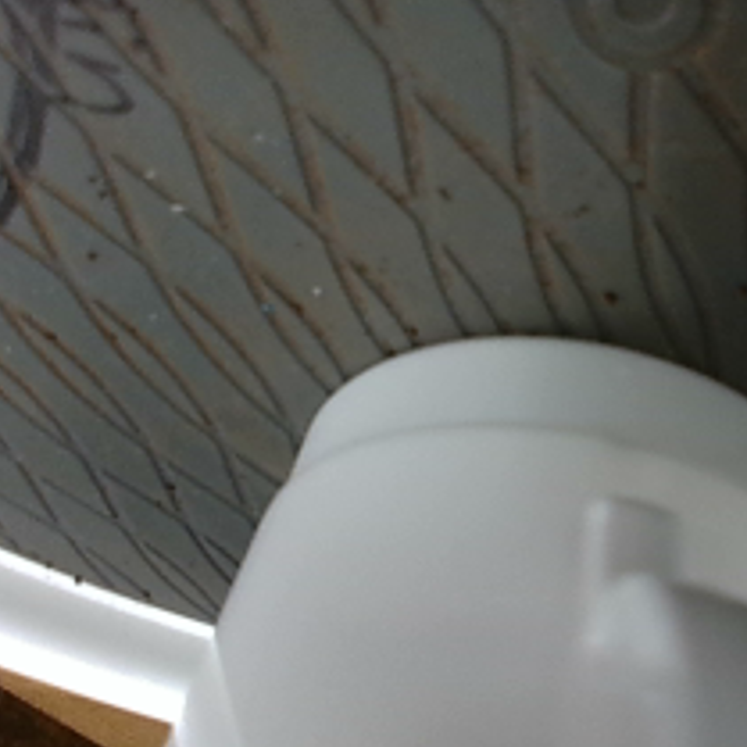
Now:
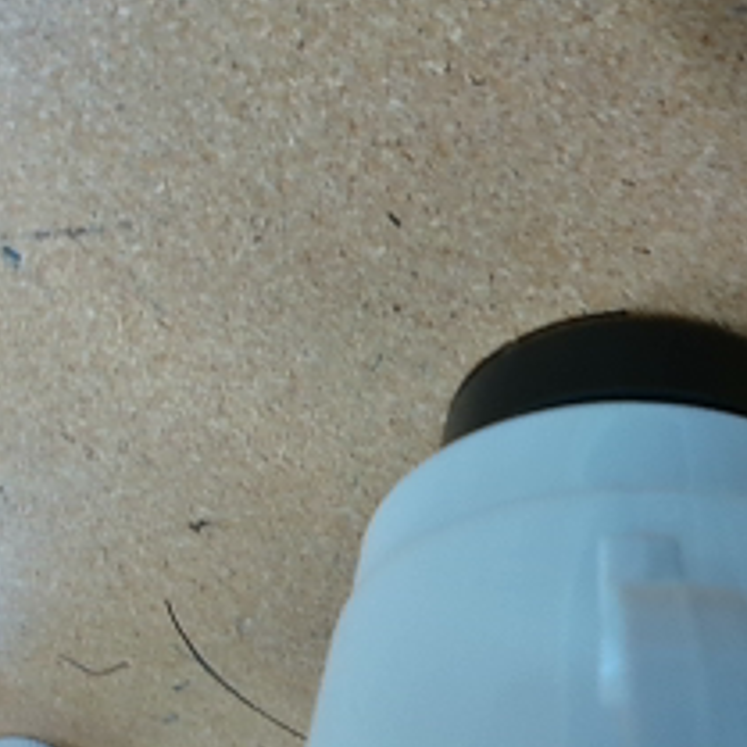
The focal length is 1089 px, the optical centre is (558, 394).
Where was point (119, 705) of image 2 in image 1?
out of view
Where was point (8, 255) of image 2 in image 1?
out of view
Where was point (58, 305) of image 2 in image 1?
out of view
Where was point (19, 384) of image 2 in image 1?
out of view
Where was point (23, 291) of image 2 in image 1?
out of view
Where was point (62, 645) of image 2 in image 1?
out of view
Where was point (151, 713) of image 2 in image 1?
out of view
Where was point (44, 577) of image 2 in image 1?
out of view
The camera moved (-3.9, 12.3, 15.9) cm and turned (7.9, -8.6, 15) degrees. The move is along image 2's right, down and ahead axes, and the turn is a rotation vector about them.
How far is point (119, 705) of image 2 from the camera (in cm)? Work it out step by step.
In image 1: out of view, so can't triangulate
Estimated depth ≈ 47.5 cm
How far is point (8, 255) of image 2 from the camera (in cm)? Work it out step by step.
In image 1: out of view, so can't triangulate
Estimated depth ≈ 29.3 cm
